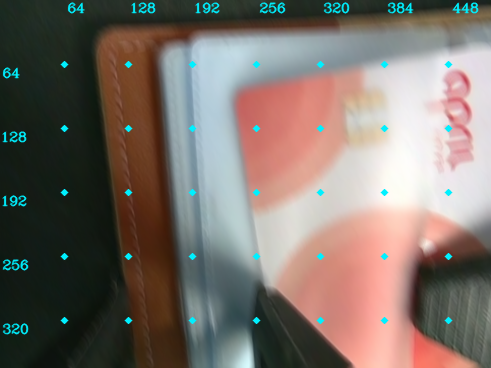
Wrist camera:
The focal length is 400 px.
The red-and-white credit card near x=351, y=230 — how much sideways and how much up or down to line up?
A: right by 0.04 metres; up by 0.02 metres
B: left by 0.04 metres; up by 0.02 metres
A
